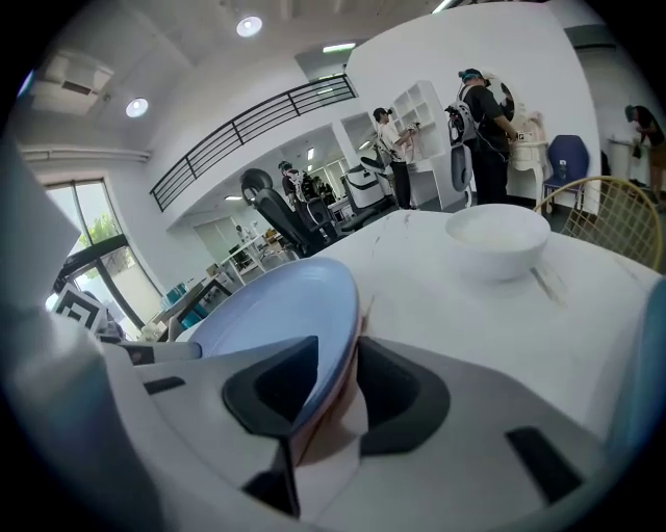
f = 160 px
camera to the spot at pixel <203, 353> distance pls
Tell me briefly. Answer: Looks like 13.2 centimeters.
Distance of the spot at pixel <210, 144> from camera < 600 centimeters? True or false? Answer: True.
Which lies at a shorter distance from the camera: the spot at pixel <400, 326> or the spot at pixel <427, 185>? Answer in a sentence. Answer: It looks like the spot at pixel <400, 326> is nearer.
distance from camera to the spot at pixel <372, 336>? Tell me briefly. Answer: Somewhere near 13.1 centimeters.
Tell me by how much the spot at pixel <344, 215> is farther from the camera than the spot at pixel <247, 301>. Answer in a sentence. Answer: The spot at pixel <344, 215> is farther by 385.2 centimeters.
Please give distance of the spot at pixel <210, 144> from the spot at pixel <372, 336>. Tell me briefly. Answer: Around 510.4 centimeters.
